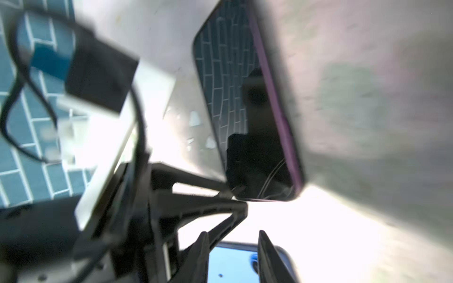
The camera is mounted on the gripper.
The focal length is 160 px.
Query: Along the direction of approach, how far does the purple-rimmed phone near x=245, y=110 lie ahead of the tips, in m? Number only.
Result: 0.074
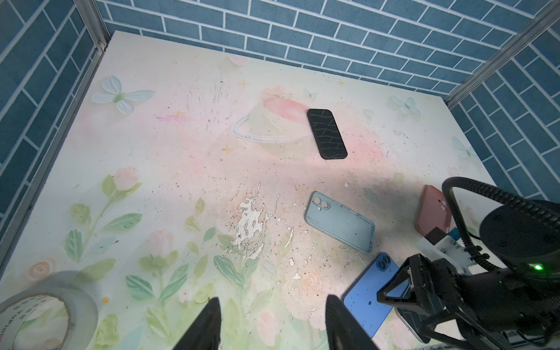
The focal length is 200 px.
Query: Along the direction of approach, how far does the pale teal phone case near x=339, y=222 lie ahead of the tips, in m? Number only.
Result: 0.280
